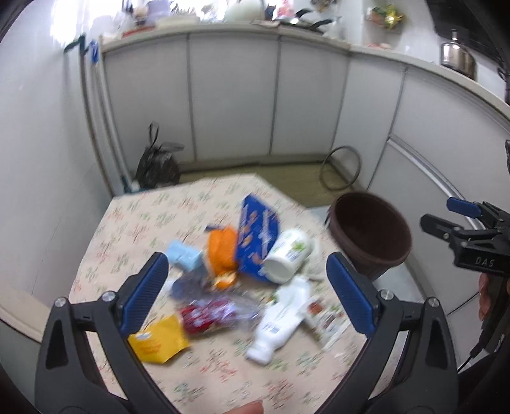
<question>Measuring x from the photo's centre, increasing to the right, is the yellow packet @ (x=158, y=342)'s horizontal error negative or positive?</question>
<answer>Negative.</answer>
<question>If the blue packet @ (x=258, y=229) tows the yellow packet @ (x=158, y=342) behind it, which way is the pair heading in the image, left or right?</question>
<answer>Right.</answer>
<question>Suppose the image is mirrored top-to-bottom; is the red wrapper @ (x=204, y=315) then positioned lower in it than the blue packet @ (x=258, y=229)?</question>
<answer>No.</answer>
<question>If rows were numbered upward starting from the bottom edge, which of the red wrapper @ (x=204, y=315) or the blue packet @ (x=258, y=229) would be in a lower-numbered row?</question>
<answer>The red wrapper.</answer>
